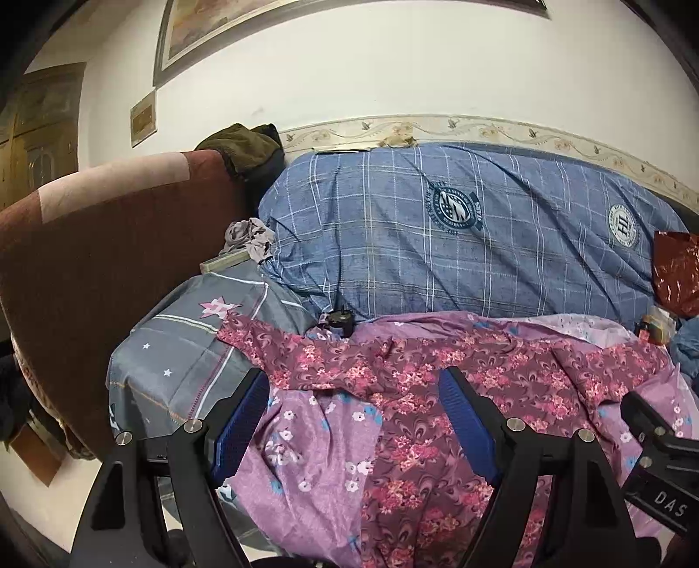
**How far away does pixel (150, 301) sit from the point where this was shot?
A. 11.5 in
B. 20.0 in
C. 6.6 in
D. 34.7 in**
B

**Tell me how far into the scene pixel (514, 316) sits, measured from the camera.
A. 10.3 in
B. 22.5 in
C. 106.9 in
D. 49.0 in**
B

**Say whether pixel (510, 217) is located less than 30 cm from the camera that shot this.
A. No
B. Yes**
A

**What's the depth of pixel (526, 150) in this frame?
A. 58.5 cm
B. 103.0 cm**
A

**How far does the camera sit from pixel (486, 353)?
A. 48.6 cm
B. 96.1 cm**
A

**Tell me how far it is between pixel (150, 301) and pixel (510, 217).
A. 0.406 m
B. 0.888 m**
B

